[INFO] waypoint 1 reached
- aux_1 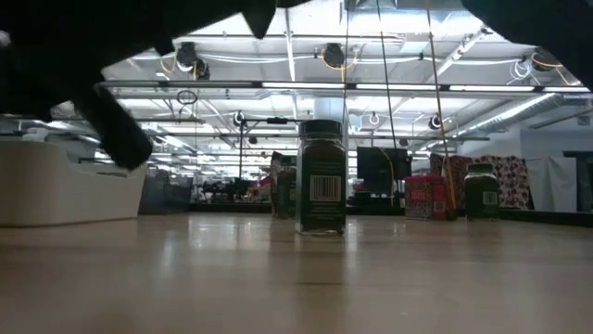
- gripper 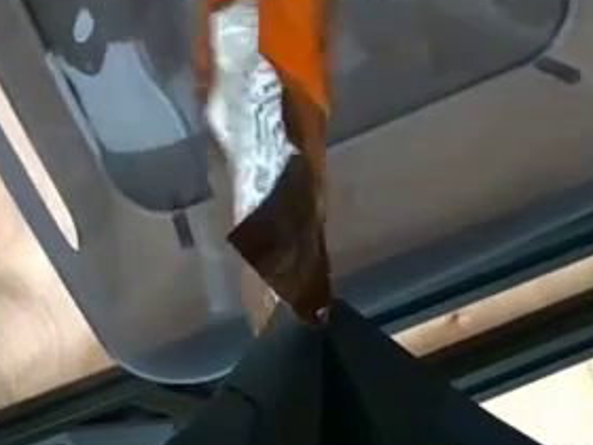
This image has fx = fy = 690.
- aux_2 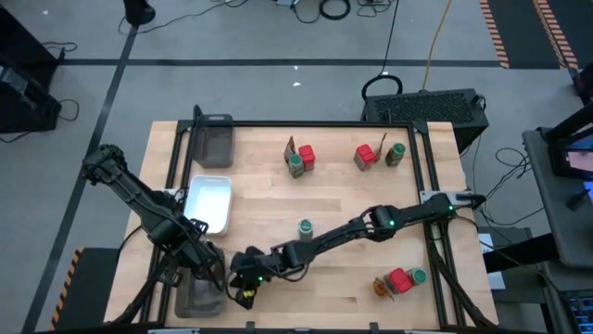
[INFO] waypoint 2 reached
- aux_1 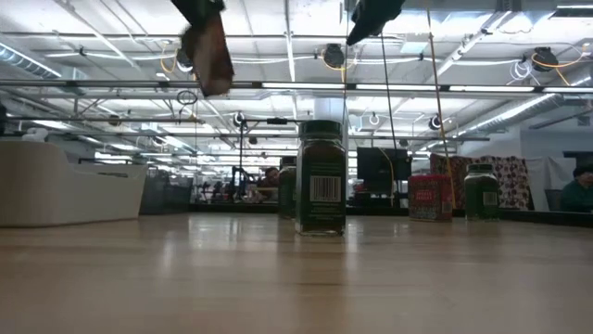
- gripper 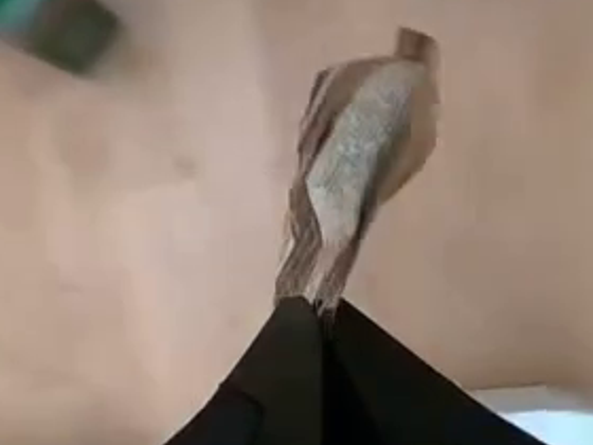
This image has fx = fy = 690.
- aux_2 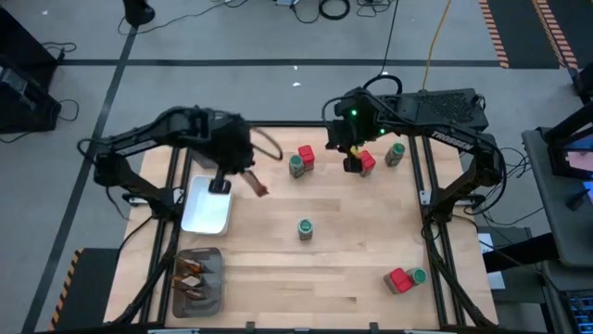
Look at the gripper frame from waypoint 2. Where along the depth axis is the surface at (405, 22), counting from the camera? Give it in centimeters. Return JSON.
{"estimate_cm": 37.8}
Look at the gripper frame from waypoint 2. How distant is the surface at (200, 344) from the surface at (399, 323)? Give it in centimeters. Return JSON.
{"estimate_cm": 11.1}
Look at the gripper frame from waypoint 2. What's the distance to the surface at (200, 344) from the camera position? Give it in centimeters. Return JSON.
{"estimate_cm": 38.2}
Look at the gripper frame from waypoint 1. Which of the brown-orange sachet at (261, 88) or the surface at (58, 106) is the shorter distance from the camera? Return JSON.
{"estimate": "brown-orange sachet at (261, 88)"}
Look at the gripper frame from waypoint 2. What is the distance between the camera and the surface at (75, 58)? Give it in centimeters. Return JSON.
{"estimate_cm": 35.3}
